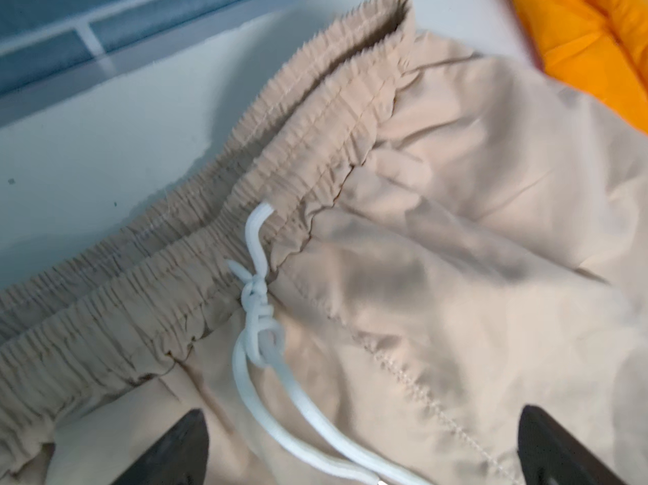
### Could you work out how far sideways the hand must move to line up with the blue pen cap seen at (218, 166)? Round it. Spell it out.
not found

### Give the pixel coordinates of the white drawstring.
(256, 314)

